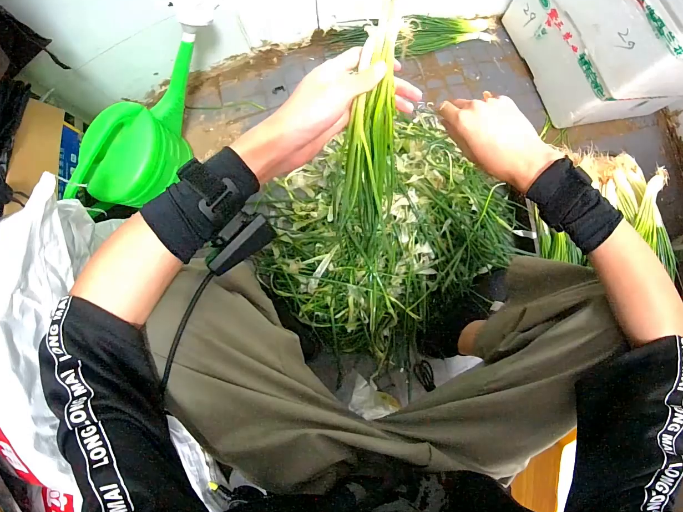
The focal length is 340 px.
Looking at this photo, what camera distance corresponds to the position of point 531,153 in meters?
0.285

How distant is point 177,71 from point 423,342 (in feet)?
2.712

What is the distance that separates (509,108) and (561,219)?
12.6 centimetres

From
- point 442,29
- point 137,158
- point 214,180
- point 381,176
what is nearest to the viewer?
point 214,180

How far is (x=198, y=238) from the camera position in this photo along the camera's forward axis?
0.837 feet

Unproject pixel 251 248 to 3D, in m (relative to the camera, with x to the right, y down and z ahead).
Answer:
(-0.082, -0.007, 0.304)

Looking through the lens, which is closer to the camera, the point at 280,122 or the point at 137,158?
the point at 280,122

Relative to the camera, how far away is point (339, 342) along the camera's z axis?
2.513 ft

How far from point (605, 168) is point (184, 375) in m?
0.820

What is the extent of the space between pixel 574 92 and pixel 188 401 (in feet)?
3.214

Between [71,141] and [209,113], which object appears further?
[209,113]

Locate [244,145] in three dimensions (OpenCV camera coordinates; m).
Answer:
(-0.080, -0.088, 0.257)

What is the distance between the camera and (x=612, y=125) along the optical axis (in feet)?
2.634

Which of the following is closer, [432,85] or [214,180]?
[214,180]

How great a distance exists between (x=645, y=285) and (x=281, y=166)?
34.1 cm

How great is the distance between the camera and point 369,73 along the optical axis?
0.891ft

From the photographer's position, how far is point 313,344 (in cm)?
76.9

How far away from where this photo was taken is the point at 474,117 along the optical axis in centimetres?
30.1

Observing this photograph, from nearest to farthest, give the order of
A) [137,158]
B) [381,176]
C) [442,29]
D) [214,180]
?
[214,180] → [381,176] → [137,158] → [442,29]

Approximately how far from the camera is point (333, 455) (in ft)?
1.139

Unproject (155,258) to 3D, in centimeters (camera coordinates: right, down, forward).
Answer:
(-13.9, 0.4, 22.7)

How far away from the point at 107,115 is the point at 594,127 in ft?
4.420

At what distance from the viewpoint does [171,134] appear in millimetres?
656
